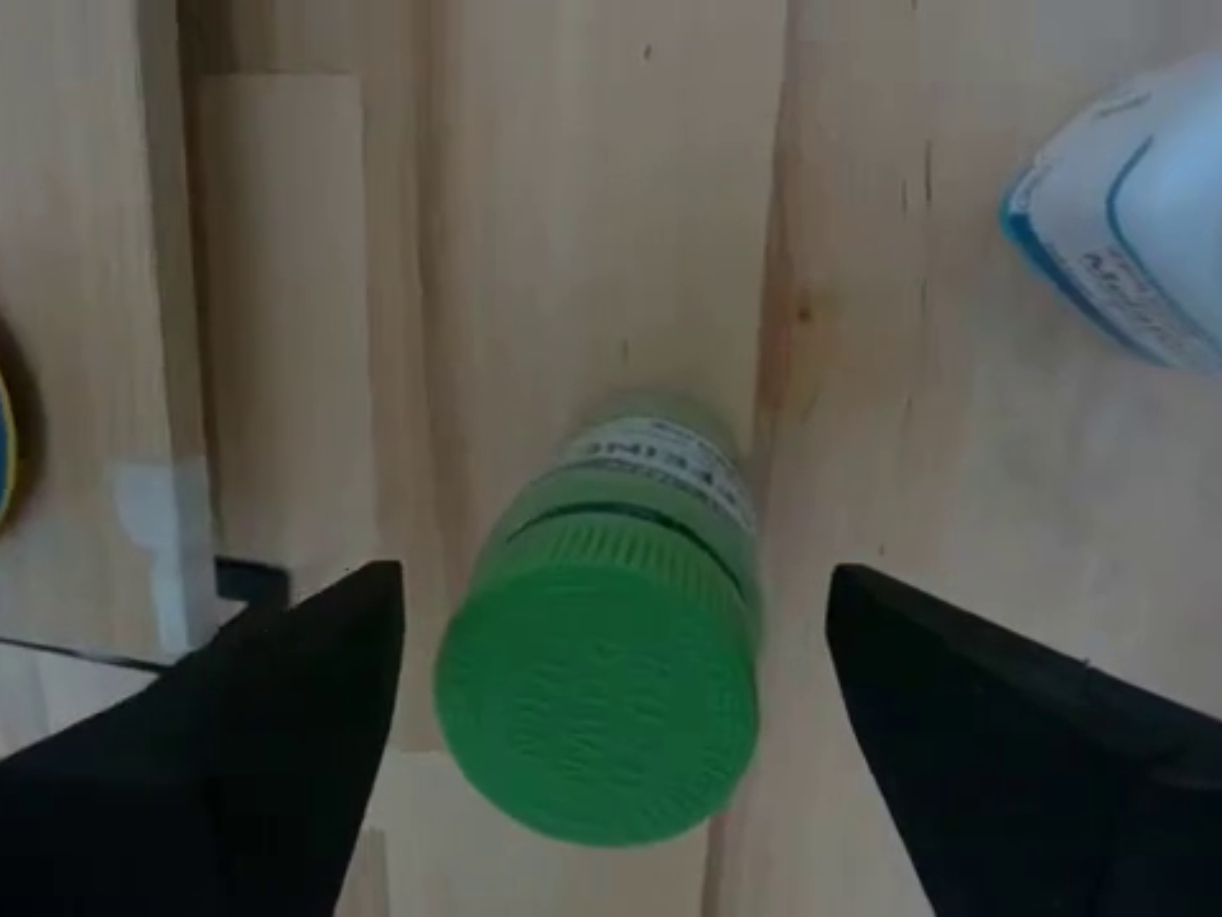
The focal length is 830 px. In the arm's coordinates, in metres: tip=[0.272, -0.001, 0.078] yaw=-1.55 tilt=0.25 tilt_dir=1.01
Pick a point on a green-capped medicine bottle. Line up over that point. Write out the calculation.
Green-capped medicine bottle: pixel (599, 676)
Where the gripper would land: (634, 609)
Offset right in the picture ≈ -0.004 m
Offset up in the picture ≈ -0.008 m
Picture right, in the arm's axes = (cos(yaw), sin(yaw)) = (cos(-1.55), sin(-1.55)) = (0.021, -1.000)
Picture up, in the arm's axes = (-sin(yaw), cos(yaw)) = (1.000, 0.021)
Move = offset right × picture right + offset up × picture up = -0.004 × (0.021, -1.000) + (-0.008) × (1.000, 0.021) = (-0.008, 0.004) m
New position = tip + move = (0.272, -0.001) + (-0.008, 0.004) = (0.264, 0.003) m
Length of the move = √((-0.008)² + 0.004²) = 0.009 m
Lined up already (within 0.02 m)? 0.009 < 0.02, so yes
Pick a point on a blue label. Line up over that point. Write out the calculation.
Blue label: pixel (1098, 250)
Where the gripper would land: (634, 609)
Offset right in the picture ≈ 0.067 m
Offset up in the picture ≈ 0.049 m
Picture right, in the arm's axes = (cos(yaw), sin(yaw)) = (cos(-1.55), sin(-1.55)) = (0.021, -1.000)
Picture up, in the arm's axes = (-sin(yaw), cos(yaw)) = (1.000, 0.021)
Move = offset right × picture right + offset up × picture up = 0.067 × (0.021, -1.000) + 0.049 × (1.000, 0.021) = (0.050, -0.066) m
New position = tip + move = (0.272, -0.001) + (0.050, -0.066) = (0.322, -0.067) m
Length of the move = √(0.050² + (-0.066)²) = 0.083 m
Lined up already (within 0.02 m)? 0.083 ≥ 0.02, so no
